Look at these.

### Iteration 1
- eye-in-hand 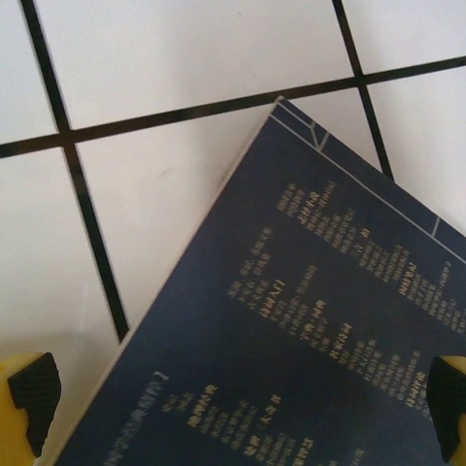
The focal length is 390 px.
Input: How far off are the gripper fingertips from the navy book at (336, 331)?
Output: My estimate: 3.1 centimeters.

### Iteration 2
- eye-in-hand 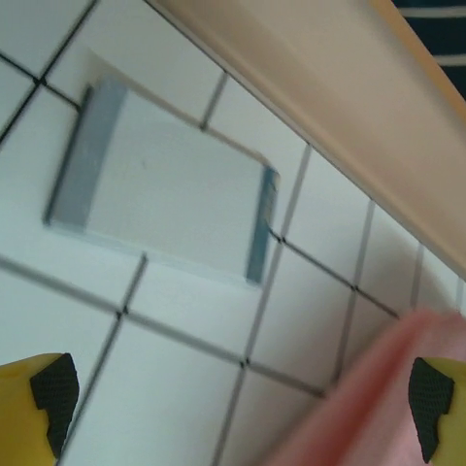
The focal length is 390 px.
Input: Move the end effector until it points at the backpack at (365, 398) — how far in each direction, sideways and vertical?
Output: 9.6 centimeters right and 16.8 centimeters down.

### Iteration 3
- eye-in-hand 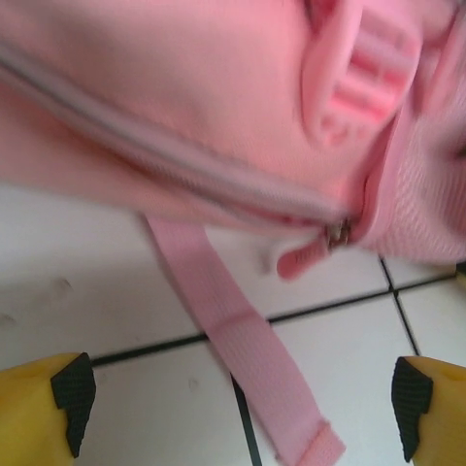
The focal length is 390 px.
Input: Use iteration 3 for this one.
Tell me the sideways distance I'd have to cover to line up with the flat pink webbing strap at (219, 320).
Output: Close to 0.9 centimeters left.
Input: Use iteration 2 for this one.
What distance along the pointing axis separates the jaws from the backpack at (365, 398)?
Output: Something like 13.7 centimeters.
